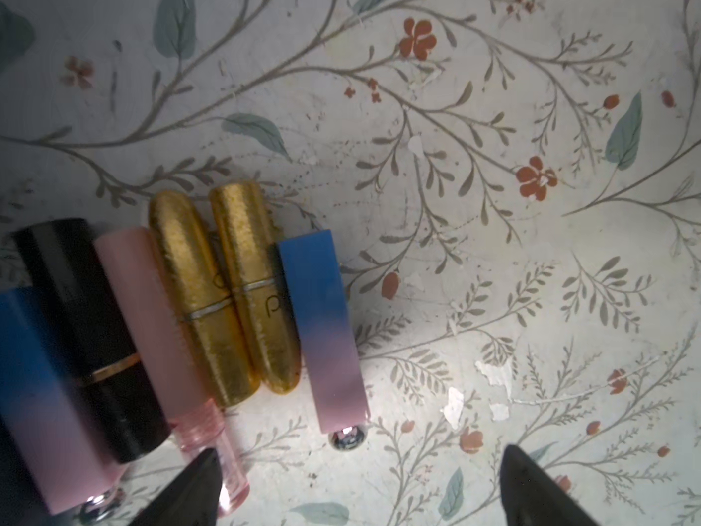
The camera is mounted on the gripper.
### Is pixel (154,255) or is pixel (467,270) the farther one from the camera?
pixel (467,270)

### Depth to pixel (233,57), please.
0.127 m

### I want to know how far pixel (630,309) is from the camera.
0.161 m

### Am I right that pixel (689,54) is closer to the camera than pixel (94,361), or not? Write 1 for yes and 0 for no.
0

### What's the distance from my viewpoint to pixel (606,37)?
0.149 m

